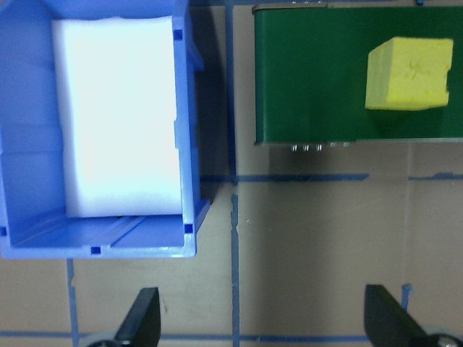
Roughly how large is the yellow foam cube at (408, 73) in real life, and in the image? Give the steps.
Real span ≈ 7.3 cm
Edge pixels: (407, 110), (410, 37)
Span in pixels = √((410 - 407)² + (110 - 37)²) = 73 px
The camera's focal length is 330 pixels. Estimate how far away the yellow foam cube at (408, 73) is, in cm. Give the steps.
Depth = focal length · real span / span in pixels = 330 · 7.3 / 73 = 33.0 cm
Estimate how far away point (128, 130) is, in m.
0.431
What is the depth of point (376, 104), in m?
0.350
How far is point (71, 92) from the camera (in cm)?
42.8
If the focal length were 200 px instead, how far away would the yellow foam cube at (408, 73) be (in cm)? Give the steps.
Depth = focal length · real span / span in pixels = 200 · 7.3 / 73 = 20.0 cm
